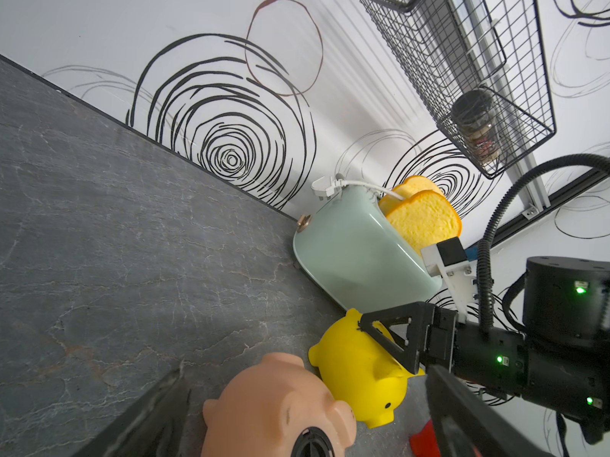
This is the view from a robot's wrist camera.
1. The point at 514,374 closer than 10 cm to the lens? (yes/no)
No.
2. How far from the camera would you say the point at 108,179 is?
29.3 cm or so.
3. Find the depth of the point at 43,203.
Somewhere near 23.2 cm.
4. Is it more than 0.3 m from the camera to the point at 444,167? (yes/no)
Yes.
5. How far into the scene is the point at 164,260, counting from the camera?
28.2 cm from the camera.
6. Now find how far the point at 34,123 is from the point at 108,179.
Best guess: 8.4 cm.
